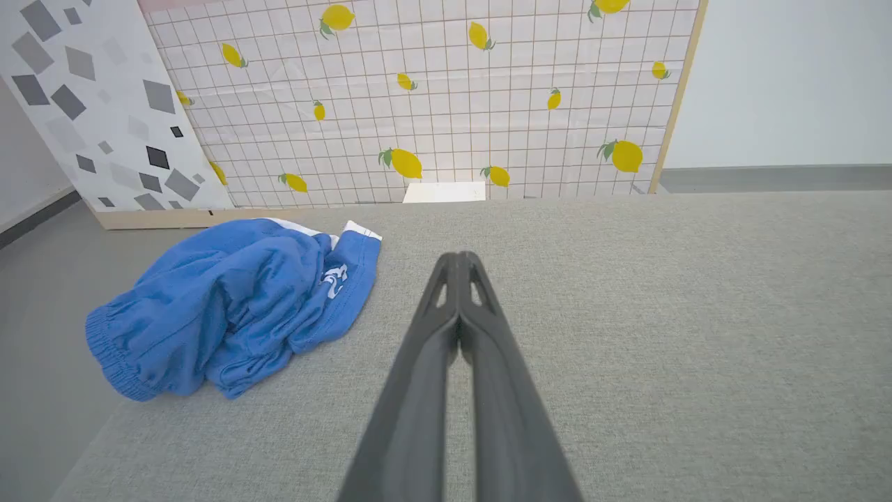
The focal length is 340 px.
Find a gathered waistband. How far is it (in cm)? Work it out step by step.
Pixel: (115, 352)
Opposite edges: (89, 315), (143, 400)
Apparent size = sqrt((143 - 89)**2 + (400 - 315)**2) = 101 px
Actual size ~ 7.1 cm
Depth = focal length * actual size / apparent size = 340 * 7.1 / 101 = 23.9 cm
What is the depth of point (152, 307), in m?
0.228
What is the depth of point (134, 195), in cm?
107.7
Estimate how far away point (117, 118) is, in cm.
90.6
